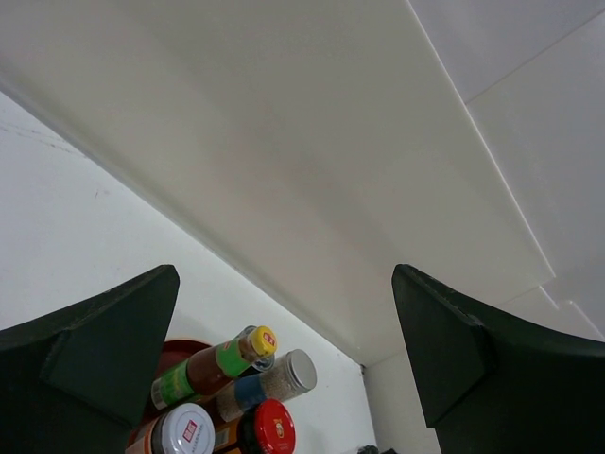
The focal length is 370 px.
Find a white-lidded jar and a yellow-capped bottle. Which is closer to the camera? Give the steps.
White-lidded jar: at (183, 430), depth: about 37.1 cm
Yellow-capped bottle: at (215, 366), depth: about 41.5 cm
Comparison: 37.1 < 41.5
Answer: white-lidded jar
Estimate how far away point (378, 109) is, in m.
0.609
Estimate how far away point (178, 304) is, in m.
0.598
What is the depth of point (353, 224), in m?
0.756
